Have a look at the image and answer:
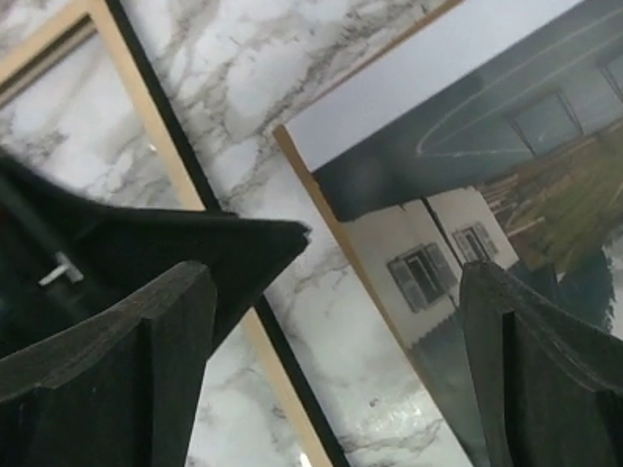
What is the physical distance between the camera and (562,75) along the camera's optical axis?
0.334m

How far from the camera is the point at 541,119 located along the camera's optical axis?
1.120 feet

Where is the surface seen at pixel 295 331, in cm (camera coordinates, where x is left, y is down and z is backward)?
(1.0, 6.6, -42.4)

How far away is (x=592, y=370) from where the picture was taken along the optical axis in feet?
0.261

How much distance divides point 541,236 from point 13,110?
1.351 ft

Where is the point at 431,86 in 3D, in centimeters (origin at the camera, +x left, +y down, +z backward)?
(-7.3, -8.9, -36.4)

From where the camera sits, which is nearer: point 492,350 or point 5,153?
point 492,350

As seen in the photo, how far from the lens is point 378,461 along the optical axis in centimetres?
41.1

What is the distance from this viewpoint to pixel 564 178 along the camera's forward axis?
340 millimetres

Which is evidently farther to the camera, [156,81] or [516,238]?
[156,81]

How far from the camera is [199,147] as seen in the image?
0.436m

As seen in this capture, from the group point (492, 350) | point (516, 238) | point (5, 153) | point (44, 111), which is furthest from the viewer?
point (44, 111)

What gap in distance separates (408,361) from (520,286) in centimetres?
28.5

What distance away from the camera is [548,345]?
89 millimetres

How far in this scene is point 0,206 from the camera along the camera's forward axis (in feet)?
0.691

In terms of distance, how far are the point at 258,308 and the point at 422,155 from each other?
0.149m

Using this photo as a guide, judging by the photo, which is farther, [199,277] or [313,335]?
[313,335]

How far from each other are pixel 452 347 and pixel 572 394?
12.24 inches

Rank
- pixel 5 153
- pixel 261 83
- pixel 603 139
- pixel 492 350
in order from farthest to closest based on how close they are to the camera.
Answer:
pixel 261 83, pixel 603 139, pixel 5 153, pixel 492 350

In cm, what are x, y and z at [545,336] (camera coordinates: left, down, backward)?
(-3.6, 1.6, -9.3)

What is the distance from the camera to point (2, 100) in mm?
498

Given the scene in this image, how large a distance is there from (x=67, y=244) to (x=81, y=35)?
0.304m

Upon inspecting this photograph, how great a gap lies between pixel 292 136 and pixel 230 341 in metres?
0.152
